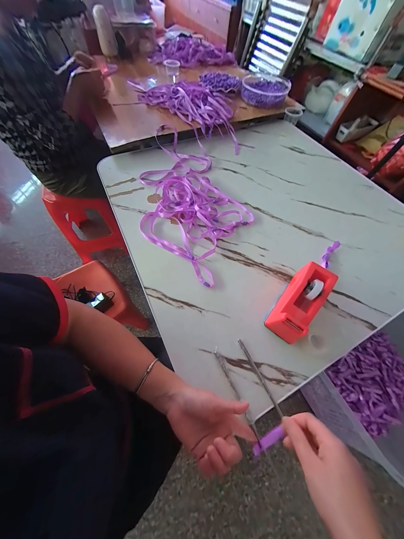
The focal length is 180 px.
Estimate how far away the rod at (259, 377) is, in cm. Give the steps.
Endpoints: (238, 339), (282, 417)
True size ~ 15.8 cm
Size in the image = sqrt((282 - 238)**2 + (417 - 339)**2) = 90 px
Distance = focal length * true size / size in the image = 180 * 15.8 / 90 = 31.6 cm
